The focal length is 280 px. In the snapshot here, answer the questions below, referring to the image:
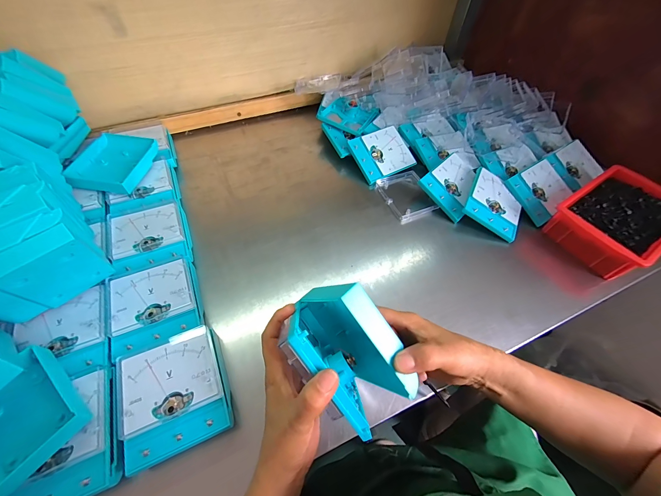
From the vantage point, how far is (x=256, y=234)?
46.8 centimetres

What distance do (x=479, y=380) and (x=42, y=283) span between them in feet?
1.552

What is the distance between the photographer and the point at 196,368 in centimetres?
31.7

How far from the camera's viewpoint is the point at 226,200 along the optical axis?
0.506 metres

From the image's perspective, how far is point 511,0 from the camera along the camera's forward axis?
2.011ft

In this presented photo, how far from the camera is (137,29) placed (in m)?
0.487

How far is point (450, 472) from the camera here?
1.236 ft

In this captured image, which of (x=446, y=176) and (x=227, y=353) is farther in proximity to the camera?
(x=446, y=176)

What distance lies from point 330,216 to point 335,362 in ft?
0.883

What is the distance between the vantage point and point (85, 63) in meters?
0.506

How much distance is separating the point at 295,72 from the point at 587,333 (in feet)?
3.308

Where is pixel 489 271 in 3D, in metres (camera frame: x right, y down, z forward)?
(0.259, 0.038, 0.461)

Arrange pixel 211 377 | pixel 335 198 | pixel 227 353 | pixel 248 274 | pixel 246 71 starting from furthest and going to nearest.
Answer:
pixel 246 71 > pixel 335 198 > pixel 248 274 > pixel 227 353 > pixel 211 377

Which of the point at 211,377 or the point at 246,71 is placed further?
the point at 246,71

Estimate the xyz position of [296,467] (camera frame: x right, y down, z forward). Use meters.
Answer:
(-0.029, 0.185, 0.239)

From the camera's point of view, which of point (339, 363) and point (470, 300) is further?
point (470, 300)

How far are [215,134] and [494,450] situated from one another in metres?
0.820

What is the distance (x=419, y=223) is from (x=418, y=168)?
145 millimetres

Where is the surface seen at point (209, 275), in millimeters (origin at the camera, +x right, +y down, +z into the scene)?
(-179, 40, 420)

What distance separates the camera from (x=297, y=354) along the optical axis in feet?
0.758

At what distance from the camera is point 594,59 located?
0.531 meters

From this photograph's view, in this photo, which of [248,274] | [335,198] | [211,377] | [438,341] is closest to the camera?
[438,341]

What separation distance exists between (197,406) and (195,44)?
0.601 m
